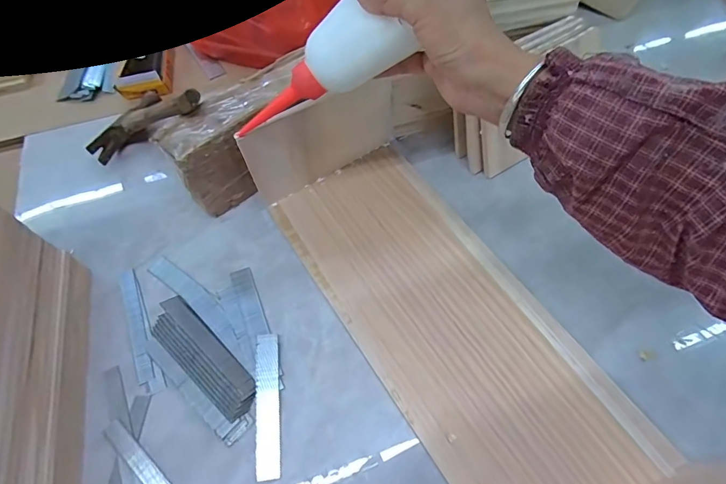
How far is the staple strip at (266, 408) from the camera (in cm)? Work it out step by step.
Opposite edges: (268, 333), (267, 481)
True span ≈ 12.2 cm
Span in pixels = √((268 − 267)² + (481 − 333)²) = 148 px
Focal length ≈ 430 px
Distance = focal length × true span ÷ span in pixels = 430 × 12.2 ÷ 148 = 35.4 cm
